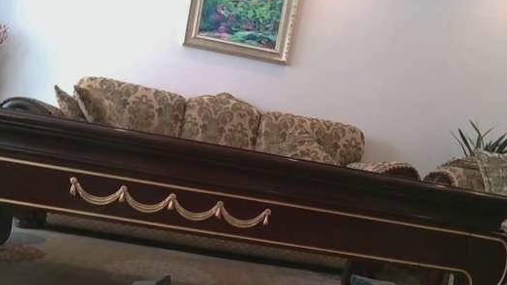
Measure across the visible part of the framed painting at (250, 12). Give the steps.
Actual size ≈ 77.5 cm
Edge pixels: (191, 1), (292, 20)
Apparent size = √((292 - 191)² + (20 - 1)²) = 103 px
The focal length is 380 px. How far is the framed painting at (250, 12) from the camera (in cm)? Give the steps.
Depth = focal length · actual size / apparent size = 380 · 77.5 / 103 = 285.9 cm
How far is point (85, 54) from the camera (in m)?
2.808
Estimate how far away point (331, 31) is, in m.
2.925
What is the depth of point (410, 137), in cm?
299.8
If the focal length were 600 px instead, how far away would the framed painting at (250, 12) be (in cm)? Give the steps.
Depth = focal length · actual size / apparent size = 600 · 77.5 / 103 = 451.5 cm
